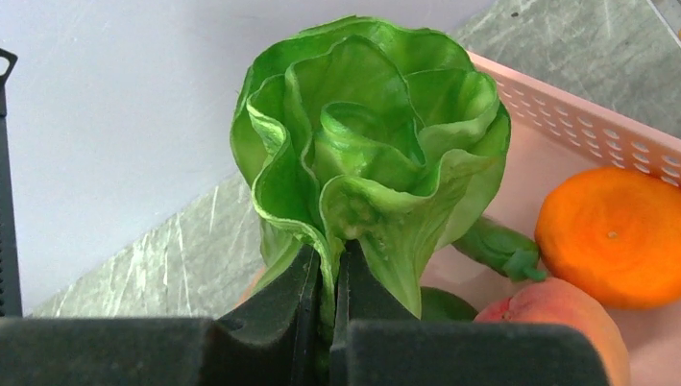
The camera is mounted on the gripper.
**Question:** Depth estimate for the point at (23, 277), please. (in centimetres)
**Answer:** About 73.1 cm.

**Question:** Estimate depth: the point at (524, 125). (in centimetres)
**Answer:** Its depth is about 30.8 cm.

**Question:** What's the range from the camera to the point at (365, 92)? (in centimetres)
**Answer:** Its depth is about 13.7 cm.

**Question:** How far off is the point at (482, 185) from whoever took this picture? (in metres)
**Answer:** That's 0.134 m.

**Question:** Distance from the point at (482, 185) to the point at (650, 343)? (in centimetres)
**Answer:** roughly 18.5 cm

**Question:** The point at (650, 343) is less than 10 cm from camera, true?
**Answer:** No

